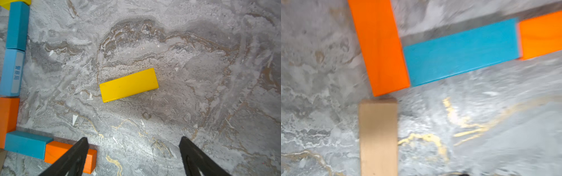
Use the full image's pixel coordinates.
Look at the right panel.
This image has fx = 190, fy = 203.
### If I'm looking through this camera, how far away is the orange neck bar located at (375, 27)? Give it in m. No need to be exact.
around 0.13 meters

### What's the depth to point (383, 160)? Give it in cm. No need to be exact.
around 15 centimeters

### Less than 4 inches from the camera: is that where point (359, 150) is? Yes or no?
no

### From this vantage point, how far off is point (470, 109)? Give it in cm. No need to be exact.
around 17 centimeters

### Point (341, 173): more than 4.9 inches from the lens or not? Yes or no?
yes

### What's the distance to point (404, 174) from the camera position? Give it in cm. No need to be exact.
around 17 centimeters

